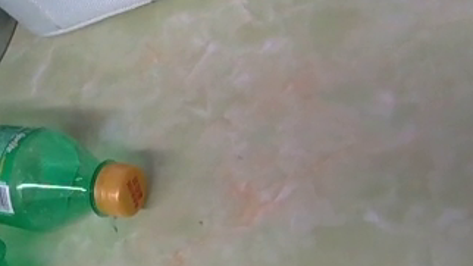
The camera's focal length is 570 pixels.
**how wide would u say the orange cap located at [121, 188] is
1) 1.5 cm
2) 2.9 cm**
2) 2.9 cm

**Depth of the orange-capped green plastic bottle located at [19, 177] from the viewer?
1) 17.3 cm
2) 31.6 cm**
2) 31.6 cm

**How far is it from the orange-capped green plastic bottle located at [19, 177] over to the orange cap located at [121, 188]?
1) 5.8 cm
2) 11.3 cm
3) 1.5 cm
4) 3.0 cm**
1) 5.8 cm

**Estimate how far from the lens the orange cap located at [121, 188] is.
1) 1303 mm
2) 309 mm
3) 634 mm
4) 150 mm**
2) 309 mm

